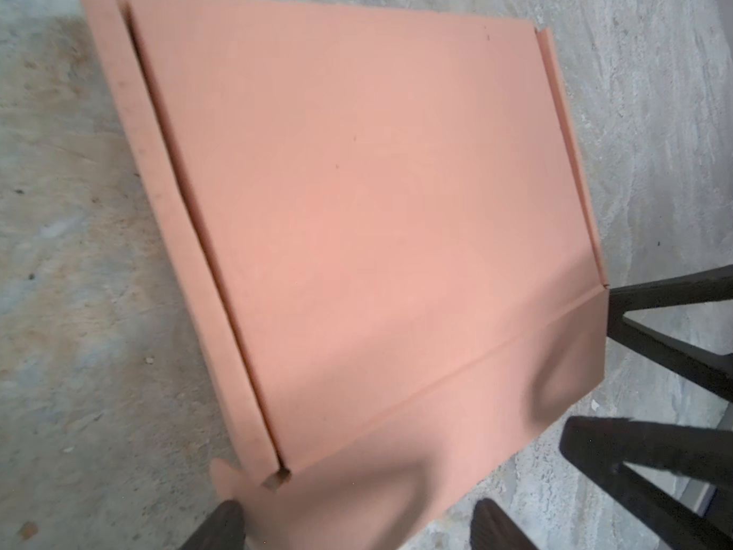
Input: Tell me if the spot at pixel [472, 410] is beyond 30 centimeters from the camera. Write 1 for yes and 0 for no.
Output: 0
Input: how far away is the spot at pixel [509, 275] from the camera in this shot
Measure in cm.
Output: 12.4
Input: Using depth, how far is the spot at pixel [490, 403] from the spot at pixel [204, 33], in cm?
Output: 12.3
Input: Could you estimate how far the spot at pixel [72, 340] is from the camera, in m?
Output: 0.094
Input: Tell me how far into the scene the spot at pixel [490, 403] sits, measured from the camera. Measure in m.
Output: 0.115
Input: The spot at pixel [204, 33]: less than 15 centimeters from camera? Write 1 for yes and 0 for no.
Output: 1
